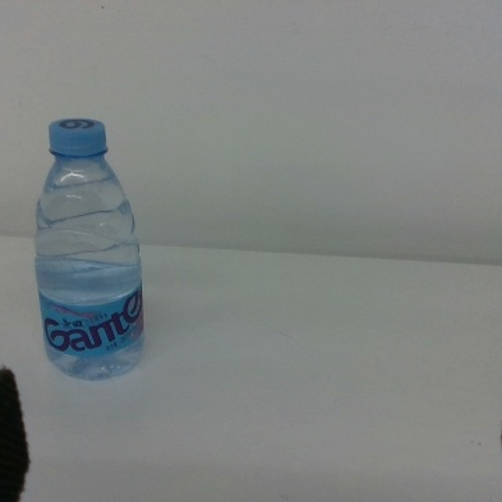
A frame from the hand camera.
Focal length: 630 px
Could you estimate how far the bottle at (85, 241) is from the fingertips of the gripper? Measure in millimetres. about 290 millimetres
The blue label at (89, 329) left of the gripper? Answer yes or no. yes
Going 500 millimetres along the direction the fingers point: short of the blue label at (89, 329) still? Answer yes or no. no
